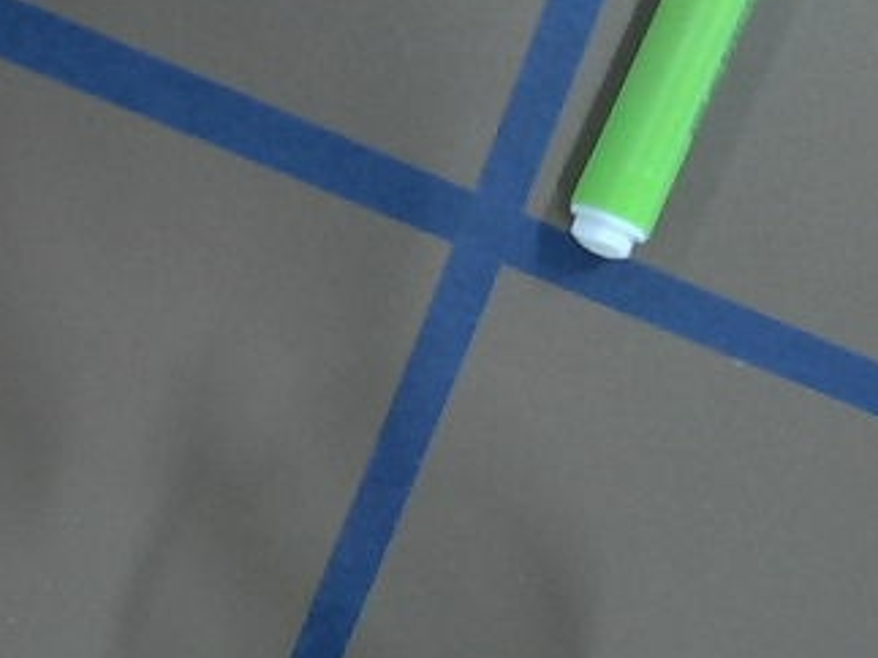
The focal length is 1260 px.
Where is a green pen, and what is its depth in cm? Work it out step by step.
Pixel: (631, 172)
Edge pixels: (654, 18), (728, 52)
Size in the image = sqrt((728 - 654)^2 + (52 - 18)^2) = 81 px
True size ≈ 1.4 cm
Distance = focal length * true size / size in the image = 1260 * 1.4 / 81 = 21.8 cm
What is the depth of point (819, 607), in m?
0.267
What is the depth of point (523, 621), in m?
0.254
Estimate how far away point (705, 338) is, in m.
0.248
